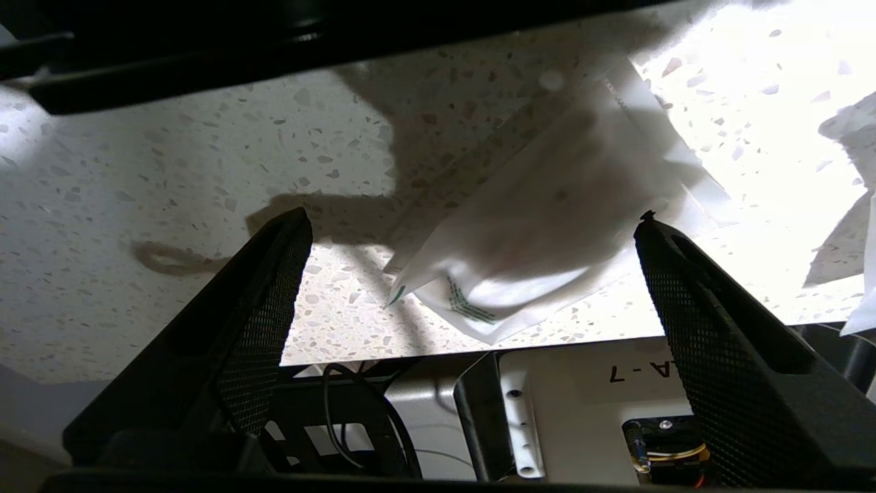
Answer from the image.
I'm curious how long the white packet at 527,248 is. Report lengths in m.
Around 0.100 metres
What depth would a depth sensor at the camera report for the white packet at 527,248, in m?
Around 0.140 metres
